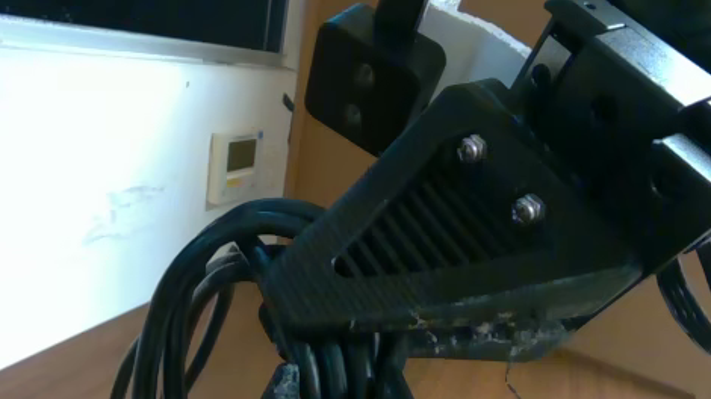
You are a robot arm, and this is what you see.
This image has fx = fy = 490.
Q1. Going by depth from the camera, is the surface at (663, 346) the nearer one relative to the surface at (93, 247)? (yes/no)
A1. No.

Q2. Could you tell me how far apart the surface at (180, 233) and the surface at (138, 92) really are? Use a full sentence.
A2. From the surface at (180, 233) to the surface at (138, 92) it is 9.5 in.

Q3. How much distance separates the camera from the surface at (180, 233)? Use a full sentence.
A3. The distance between the lens and the surface at (180, 233) is 31.0 in.

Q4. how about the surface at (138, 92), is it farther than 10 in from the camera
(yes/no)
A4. Yes.

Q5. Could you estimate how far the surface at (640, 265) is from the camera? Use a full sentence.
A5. The camera is separated from the surface at (640, 265) by 4.3 in.

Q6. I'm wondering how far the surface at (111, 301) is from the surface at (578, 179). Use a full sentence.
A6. distance from the surface at (578, 179) to the surface at (111, 301) is roughly 27.9 in

